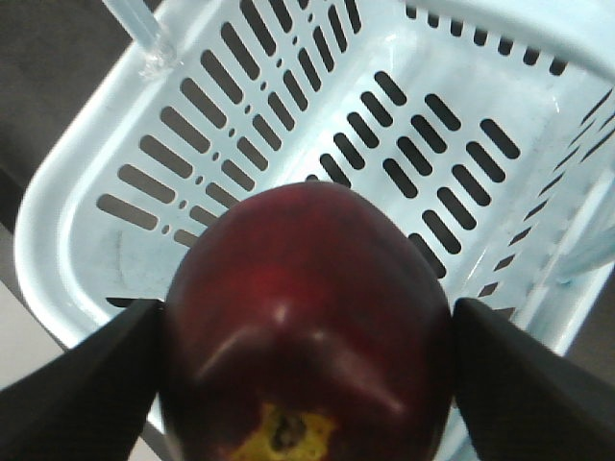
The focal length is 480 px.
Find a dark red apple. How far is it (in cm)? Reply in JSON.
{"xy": [308, 317], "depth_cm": 9.1}
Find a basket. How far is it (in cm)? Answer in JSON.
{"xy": [466, 130], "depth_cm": 31.4}
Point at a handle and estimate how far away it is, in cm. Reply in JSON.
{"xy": [573, 29], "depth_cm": 13.3}
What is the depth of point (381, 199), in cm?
31.8
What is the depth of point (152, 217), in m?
0.255
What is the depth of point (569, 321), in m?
0.142
